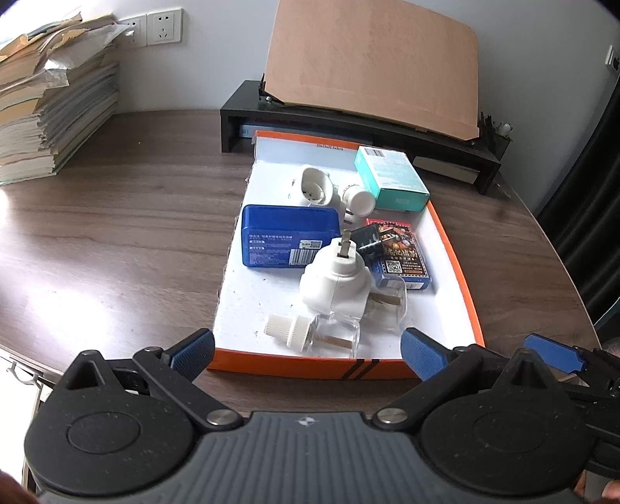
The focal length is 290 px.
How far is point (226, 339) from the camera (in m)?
0.23
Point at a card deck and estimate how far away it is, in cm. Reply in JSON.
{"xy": [398, 252], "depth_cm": 30.2}
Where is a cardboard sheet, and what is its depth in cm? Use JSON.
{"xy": [371, 66], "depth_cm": 39.1}
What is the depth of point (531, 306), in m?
0.31
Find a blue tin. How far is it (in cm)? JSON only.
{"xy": [286, 236], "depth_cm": 25.0}
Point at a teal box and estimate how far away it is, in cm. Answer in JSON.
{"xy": [390, 178], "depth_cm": 32.9}
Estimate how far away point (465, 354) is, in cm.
9.0
